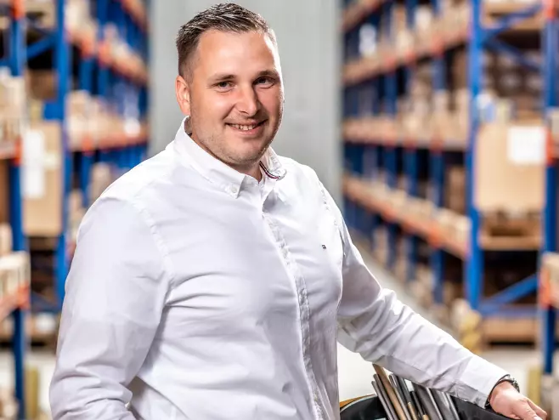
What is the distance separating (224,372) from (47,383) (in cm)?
383

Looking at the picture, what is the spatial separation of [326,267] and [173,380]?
395 mm

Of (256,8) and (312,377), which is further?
(256,8)

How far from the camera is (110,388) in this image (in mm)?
1554

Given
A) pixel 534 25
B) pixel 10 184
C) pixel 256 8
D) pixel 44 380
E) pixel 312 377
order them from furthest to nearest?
pixel 256 8, pixel 534 25, pixel 44 380, pixel 10 184, pixel 312 377

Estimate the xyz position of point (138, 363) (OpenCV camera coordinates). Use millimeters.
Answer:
(-254, 277, 1607)

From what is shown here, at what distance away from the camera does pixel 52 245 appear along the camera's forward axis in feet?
21.2

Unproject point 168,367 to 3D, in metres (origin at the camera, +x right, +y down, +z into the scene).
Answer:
(-0.21, 0.29, 1.65)

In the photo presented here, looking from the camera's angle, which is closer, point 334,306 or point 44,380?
point 334,306

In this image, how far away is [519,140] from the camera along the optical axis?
18.3 feet

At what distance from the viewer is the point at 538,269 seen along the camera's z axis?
256 inches

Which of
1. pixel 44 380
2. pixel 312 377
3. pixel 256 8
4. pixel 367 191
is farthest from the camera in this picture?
pixel 256 8

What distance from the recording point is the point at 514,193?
5727 millimetres

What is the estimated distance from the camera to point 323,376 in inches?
71.4

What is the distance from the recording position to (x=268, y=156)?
1898 mm

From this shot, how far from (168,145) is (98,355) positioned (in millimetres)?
484

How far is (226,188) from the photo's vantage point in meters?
1.72

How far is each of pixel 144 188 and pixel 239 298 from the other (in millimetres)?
270

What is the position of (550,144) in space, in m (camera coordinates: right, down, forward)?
(1.37, -0.33, 4.50)

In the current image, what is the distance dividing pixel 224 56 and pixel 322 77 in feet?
37.1

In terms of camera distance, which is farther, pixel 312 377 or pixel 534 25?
pixel 534 25

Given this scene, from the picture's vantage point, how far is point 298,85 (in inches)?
498

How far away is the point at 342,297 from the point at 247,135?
536 mm
